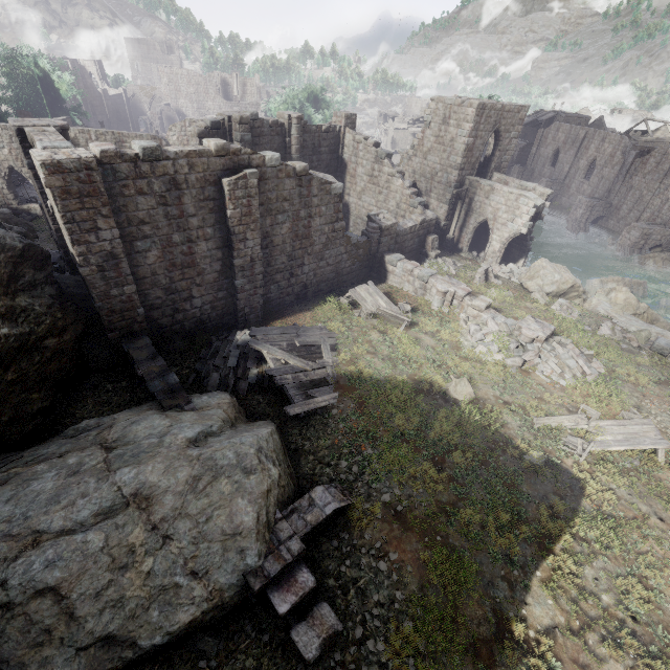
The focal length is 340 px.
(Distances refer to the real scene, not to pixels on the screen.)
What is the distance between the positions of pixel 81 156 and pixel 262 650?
1255 centimetres

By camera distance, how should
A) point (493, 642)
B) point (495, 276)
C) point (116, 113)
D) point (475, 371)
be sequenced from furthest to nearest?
point (116, 113) > point (495, 276) > point (475, 371) > point (493, 642)

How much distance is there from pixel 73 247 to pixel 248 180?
19.9 ft

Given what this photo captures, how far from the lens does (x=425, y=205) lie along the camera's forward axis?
27844 millimetres

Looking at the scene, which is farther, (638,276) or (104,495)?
(638,276)

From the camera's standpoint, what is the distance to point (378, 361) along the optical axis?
1427 cm

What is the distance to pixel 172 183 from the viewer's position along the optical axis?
1116 centimetres

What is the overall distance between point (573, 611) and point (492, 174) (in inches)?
1103

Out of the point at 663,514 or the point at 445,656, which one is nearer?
the point at 445,656

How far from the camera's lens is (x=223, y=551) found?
6.94 metres

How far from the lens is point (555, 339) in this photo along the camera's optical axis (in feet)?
50.8

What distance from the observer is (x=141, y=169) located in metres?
10.4

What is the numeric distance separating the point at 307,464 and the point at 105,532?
5.00 m

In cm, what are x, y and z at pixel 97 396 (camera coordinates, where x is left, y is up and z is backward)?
(842, -218, -1190)

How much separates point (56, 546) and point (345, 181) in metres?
27.0

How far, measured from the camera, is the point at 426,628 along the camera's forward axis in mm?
6703

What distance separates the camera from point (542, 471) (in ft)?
33.1

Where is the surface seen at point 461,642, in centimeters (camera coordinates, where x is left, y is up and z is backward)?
(-256, -623, -680)

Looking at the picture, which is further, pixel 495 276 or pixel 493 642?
pixel 495 276

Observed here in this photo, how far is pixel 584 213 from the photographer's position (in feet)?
140

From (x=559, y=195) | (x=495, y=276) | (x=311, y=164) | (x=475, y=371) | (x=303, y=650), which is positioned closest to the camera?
(x=303, y=650)

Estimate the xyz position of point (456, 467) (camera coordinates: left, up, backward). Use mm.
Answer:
(-3683, -3999, -10117)

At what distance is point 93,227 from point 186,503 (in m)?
8.44
